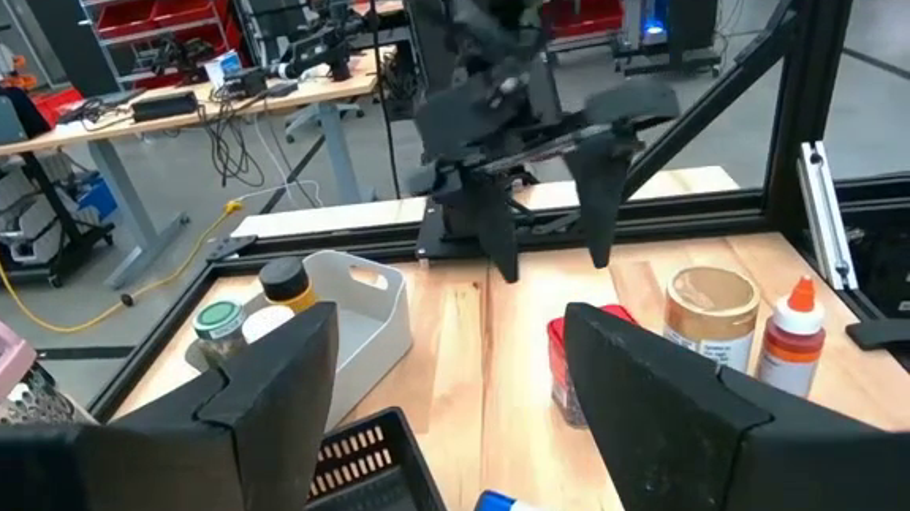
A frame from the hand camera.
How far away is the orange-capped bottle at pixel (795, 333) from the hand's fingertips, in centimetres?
The orange-capped bottle at pixel (795, 333) is located 35.9cm from the end effector's fingertips.
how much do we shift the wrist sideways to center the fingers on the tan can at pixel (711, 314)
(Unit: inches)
Taken left-right from the claw, the tan can at pixel (711, 314) is located 7.8in right.
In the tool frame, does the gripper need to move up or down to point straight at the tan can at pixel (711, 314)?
For pointing at the tan can at pixel (711, 314), the required vertical shift in the gripper's frame is down.
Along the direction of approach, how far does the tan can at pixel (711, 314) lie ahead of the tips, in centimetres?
Ignoring sideways offset, the tan can at pixel (711, 314) is ahead of the fingertips along the approach axis by 21.4cm.
